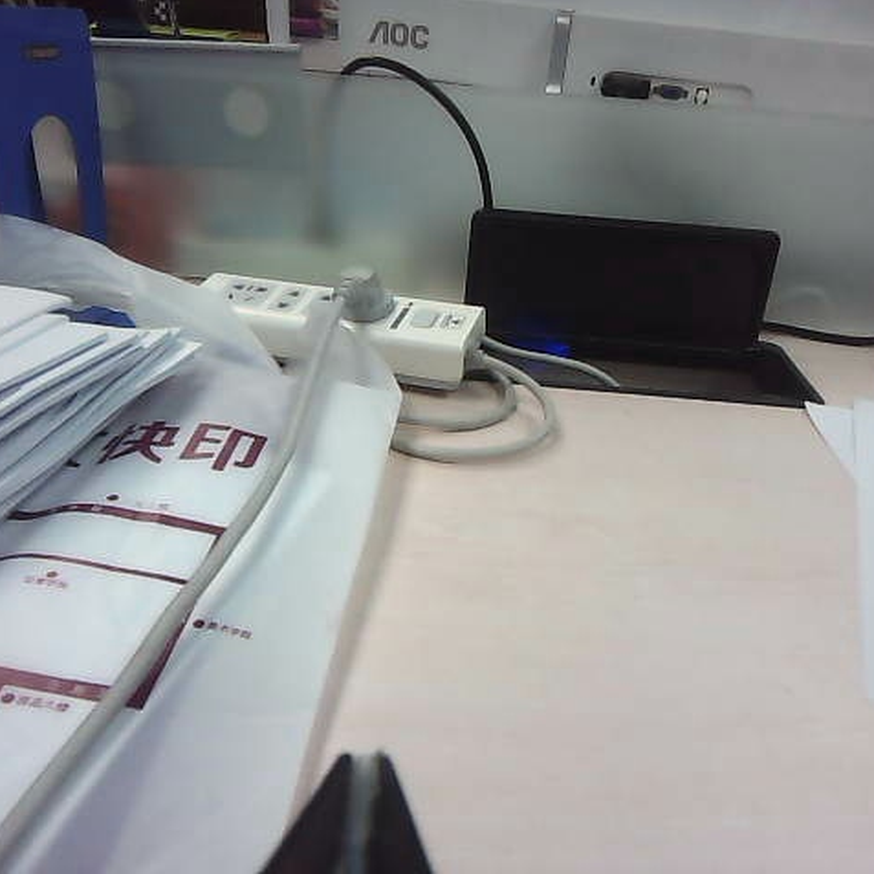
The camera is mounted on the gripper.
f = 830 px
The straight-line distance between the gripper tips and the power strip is 42.6 cm.
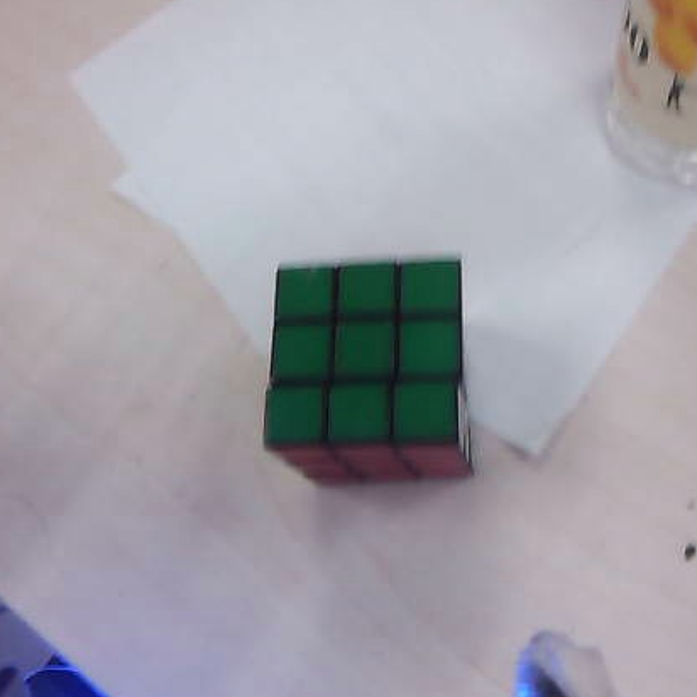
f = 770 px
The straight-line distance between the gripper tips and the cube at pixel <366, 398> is 13.0 cm.
